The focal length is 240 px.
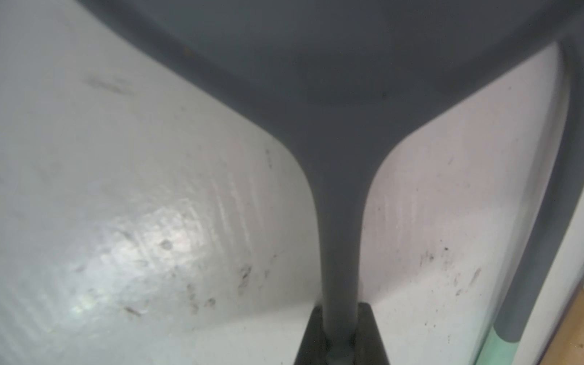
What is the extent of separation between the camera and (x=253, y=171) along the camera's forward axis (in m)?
0.07

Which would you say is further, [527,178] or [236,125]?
[527,178]

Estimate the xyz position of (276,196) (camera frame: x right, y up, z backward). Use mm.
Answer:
(-4, -4, -72)

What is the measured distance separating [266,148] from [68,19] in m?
0.04

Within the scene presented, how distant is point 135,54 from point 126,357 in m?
0.09

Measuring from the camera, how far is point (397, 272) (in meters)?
0.09

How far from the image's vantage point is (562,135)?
0.07 meters

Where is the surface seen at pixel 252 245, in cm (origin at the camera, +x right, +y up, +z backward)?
(-1.2, -1.8, -7.8)

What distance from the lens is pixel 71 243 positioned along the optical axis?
0.222ft

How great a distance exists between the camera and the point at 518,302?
10.0cm

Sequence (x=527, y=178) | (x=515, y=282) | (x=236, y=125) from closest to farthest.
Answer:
(x=236, y=125) → (x=527, y=178) → (x=515, y=282)

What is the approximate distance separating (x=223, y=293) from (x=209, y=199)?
3.3 centimetres

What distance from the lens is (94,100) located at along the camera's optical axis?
0.06 meters

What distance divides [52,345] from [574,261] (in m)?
0.21

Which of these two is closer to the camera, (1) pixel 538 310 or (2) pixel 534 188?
(2) pixel 534 188

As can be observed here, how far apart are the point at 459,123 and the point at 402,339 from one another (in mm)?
95

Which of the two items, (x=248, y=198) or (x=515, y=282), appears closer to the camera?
(x=248, y=198)

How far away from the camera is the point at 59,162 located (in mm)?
59

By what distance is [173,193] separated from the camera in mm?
66

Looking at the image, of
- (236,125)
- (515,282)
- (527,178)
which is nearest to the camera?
(236,125)

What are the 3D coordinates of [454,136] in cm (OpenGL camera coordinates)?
(4.9, 1.3, -6.8)

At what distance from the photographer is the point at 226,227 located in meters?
0.07

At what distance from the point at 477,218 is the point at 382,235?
1.53 inches
